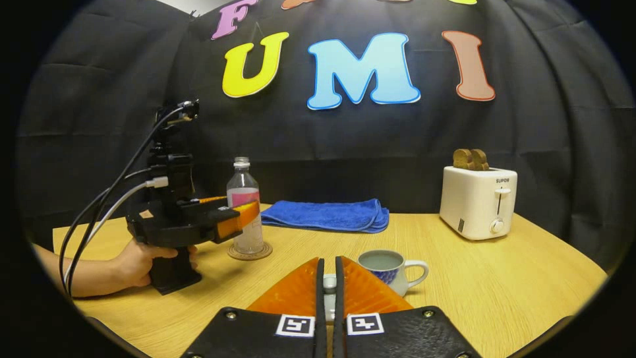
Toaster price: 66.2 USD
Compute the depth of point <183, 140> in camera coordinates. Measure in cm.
75.2
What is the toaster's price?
66.2 USD
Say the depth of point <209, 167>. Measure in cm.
73.9
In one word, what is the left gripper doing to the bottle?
Grasping
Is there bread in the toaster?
Yes, there is bread in the toaster.
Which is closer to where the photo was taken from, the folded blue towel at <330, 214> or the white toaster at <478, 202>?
white toaster
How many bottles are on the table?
One bottle
